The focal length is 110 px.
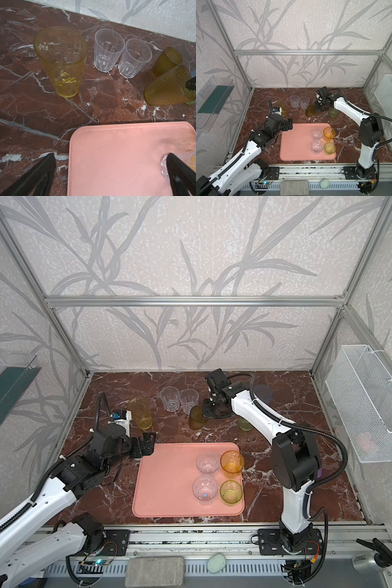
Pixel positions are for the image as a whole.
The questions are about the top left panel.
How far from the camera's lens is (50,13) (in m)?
0.42

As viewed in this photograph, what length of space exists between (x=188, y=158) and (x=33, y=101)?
36.6cm

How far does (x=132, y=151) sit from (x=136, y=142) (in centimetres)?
2.6

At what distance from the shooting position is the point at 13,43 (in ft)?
1.12

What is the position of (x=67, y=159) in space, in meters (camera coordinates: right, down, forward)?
(-0.066, 0.126, 0.251)

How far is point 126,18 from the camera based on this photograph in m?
0.49

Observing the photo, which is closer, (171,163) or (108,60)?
(171,163)

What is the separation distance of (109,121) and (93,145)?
0.230 feet

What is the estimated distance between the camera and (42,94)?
0.985ft

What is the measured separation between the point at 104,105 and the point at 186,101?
20.7cm

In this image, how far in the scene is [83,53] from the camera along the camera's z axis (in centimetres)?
20.5

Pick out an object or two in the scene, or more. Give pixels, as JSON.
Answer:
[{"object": "tall yellow glass", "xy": [63, 62]}]

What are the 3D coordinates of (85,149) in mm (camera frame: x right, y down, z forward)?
(-27, 112, 261)

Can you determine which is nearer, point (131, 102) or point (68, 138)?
point (68, 138)

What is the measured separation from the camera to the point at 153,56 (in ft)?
1.45

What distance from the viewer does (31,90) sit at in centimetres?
30.0

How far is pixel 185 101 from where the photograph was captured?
0.784 feet

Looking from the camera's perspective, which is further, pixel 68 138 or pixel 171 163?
pixel 68 138
